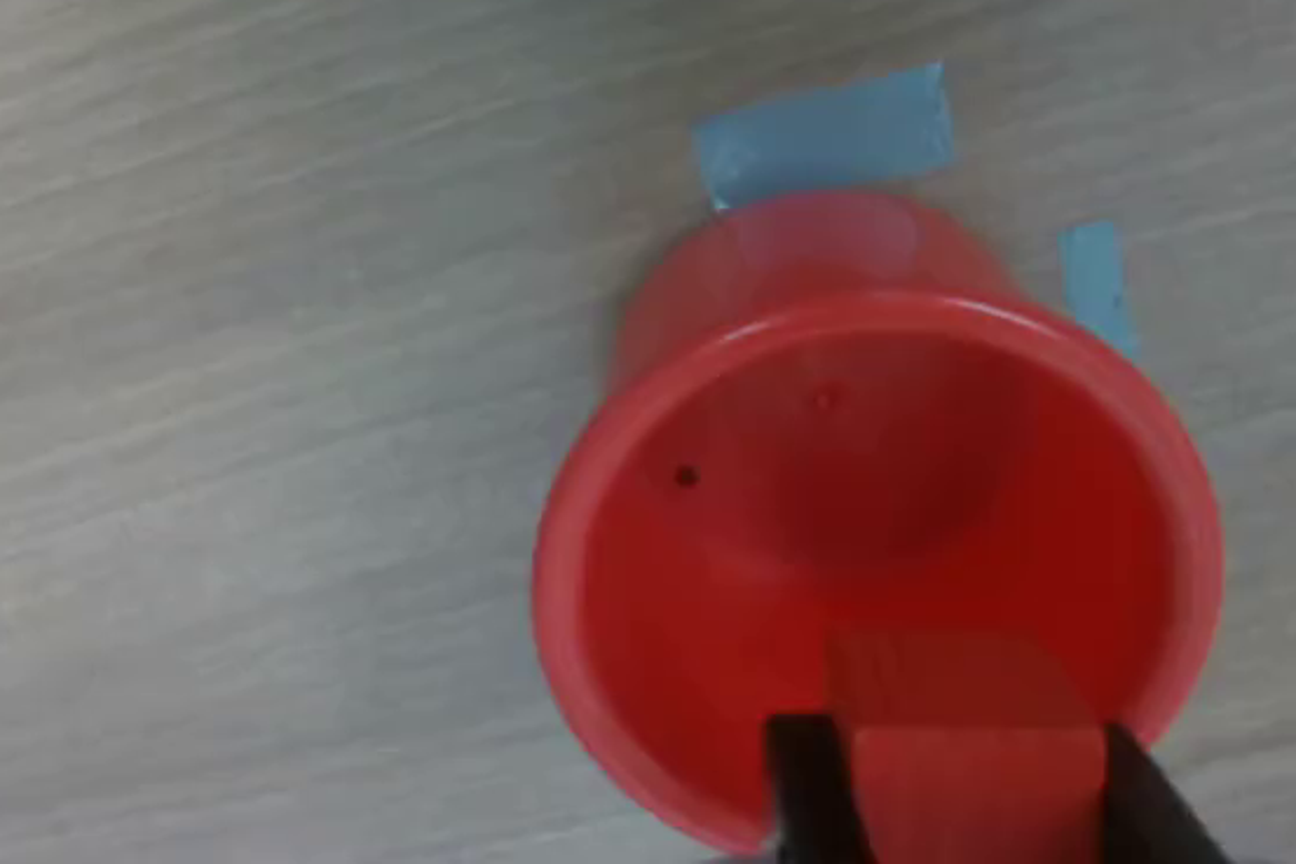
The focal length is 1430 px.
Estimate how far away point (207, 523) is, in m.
0.28
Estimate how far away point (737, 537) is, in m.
0.27
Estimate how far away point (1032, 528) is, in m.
0.25
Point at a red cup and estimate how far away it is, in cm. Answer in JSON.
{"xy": [847, 436], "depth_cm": 26.5}
